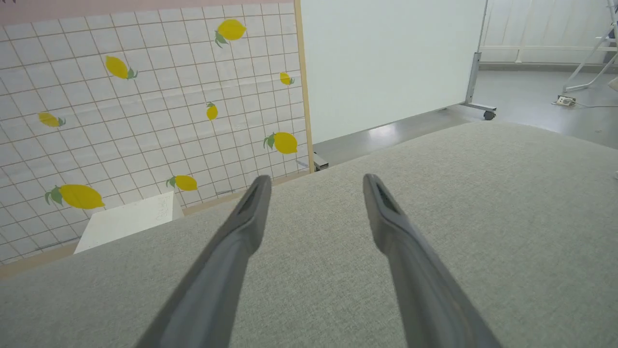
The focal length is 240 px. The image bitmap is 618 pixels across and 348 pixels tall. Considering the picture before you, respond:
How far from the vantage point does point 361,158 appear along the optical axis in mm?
367

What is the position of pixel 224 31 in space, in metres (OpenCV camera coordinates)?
(-0.211, -0.345, 0.603)

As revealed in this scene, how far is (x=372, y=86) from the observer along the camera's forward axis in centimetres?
110.1

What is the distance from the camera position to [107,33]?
19.83 inches

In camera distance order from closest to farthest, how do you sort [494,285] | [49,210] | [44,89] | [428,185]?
[494,285] < [428,185] < [44,89] < [49,210]

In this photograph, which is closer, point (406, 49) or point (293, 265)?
point (293, 265)

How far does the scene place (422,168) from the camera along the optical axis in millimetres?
310

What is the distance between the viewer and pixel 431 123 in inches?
53.14

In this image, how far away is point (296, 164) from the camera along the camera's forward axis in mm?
866

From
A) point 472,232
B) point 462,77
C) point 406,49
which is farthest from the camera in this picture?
point 462,77

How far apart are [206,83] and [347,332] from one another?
0.66m

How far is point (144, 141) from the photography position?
0.62 m

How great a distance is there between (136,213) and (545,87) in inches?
105.42

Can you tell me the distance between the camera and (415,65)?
1166mm

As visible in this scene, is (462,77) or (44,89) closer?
(44,89)

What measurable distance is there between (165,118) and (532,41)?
3.33 meters

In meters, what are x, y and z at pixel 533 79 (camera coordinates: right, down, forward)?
(1.962, -0.733, 1.949)

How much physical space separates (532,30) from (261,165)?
3131 millimetres

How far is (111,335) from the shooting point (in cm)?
14.9

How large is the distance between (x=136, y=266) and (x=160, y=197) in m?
0.55

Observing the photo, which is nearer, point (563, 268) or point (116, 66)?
point (563, 268)

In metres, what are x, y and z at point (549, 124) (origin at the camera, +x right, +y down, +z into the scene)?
(1.284, -0.213, 1.188)

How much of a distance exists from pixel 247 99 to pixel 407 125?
3.231 ft
